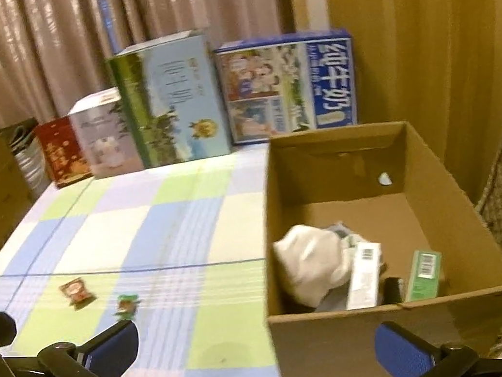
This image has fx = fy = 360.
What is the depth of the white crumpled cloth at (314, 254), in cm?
39.3
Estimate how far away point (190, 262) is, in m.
0.54
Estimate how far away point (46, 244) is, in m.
0.64
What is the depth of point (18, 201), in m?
1.38
